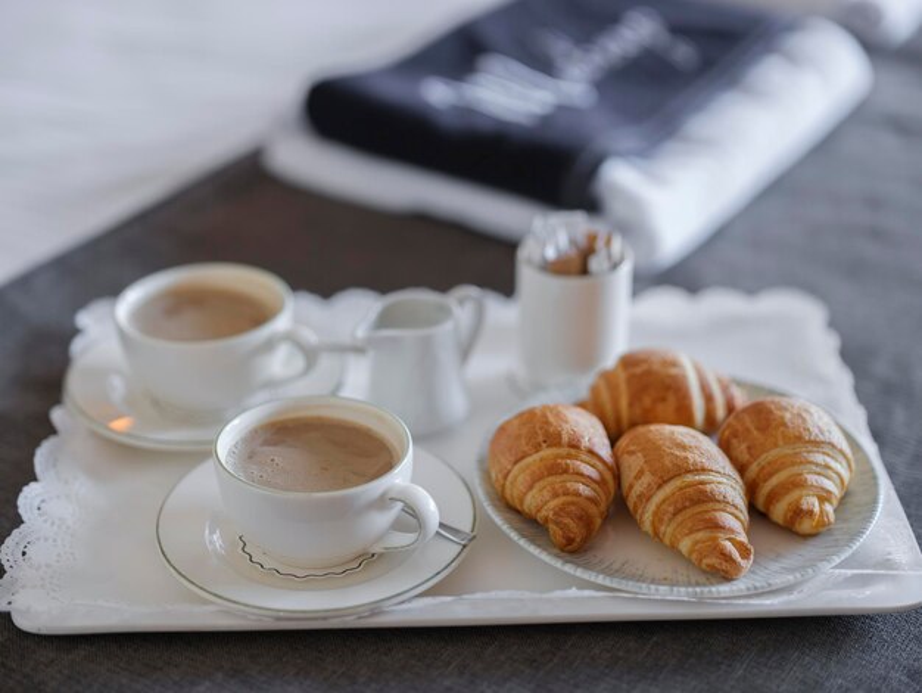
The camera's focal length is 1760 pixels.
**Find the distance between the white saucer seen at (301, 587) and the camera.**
In this image, the depth of the white saucer seen at (301, 587) is roughly 824 mm.

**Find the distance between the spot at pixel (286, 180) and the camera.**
In this image, the depth of the spot at pixel (286, 180) is roughly 1289 mm.

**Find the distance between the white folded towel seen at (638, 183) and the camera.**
In this image, the depth of the white folded towel seen at (638, 183) is roughly 1164 mm.

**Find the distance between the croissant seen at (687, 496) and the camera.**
In this image, the depth of the croissant seen at (687, 496) is roughly 829 mm.

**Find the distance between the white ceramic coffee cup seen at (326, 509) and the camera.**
In this image, the depth of the white ceramic coffee cup seen at (326, 509) is roughly 806 mm.

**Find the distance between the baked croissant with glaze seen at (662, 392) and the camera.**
In this image, the depth of the baked croissant with glaze seen at (662, 392) is roughly 903 mm.

